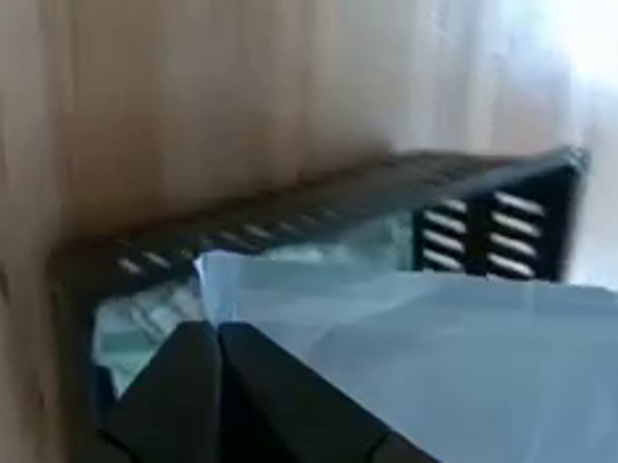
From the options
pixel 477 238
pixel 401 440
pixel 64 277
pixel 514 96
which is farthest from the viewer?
pixel 514 96

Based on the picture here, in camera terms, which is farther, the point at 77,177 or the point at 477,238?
the point at 477,238

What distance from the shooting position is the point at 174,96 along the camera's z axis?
228mm

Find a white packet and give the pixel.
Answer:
(550, 403)

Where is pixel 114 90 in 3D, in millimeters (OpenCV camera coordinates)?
(-50, -36, 216)

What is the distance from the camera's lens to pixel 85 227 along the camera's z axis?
0.225m

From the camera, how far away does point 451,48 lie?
28.8cm

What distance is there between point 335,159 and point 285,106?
1.12 inches

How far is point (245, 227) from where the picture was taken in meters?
0.230

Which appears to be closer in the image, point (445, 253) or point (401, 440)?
point (401, 440)

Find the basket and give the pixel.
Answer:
(135, 327)

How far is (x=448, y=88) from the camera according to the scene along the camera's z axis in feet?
0.966

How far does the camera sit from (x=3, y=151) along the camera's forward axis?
0.664 feet

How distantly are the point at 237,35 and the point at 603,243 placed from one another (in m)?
0.218

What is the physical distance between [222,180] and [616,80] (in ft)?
0.589

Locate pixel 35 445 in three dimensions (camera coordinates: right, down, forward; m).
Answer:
(-0.080, 0.063, 0.241)

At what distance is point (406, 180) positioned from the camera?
0.850ft

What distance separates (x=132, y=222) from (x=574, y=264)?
0.709 feet

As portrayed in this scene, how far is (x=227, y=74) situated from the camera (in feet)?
0.776
